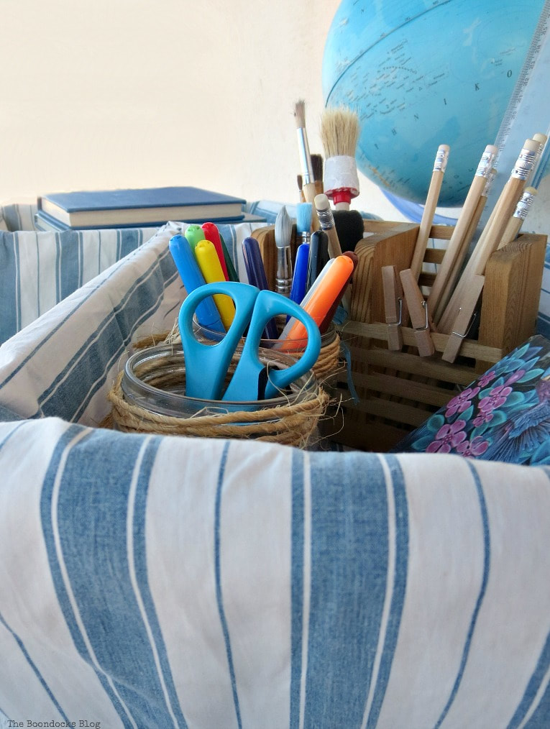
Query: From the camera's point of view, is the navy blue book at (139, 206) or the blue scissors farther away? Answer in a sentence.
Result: My answer is the navy blue book.
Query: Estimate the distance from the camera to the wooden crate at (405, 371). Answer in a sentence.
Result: It's roughly 45.5 centimetres from the lens.
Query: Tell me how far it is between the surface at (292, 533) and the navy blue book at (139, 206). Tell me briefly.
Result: About 51.7 centimetres apart.
